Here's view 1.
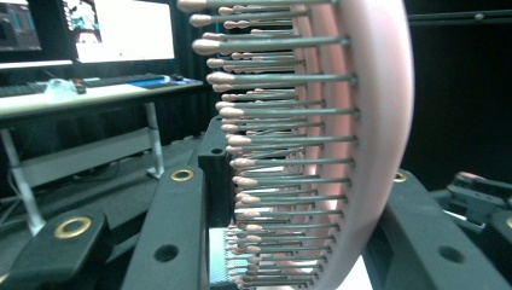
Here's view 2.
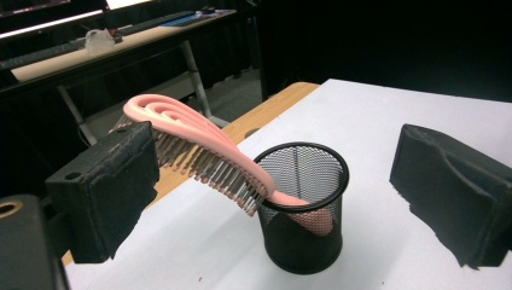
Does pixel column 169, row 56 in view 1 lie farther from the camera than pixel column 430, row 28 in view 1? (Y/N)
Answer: Y
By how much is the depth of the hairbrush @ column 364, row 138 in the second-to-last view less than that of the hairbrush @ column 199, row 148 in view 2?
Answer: 95 mm
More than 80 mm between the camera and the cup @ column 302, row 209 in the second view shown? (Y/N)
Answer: Y
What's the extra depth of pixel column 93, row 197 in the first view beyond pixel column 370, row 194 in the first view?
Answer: around 1654 mm
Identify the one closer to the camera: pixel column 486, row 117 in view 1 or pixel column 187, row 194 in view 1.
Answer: pixel column 187, row 194 in view 1
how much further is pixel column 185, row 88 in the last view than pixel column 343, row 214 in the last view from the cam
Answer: around 1503 mm
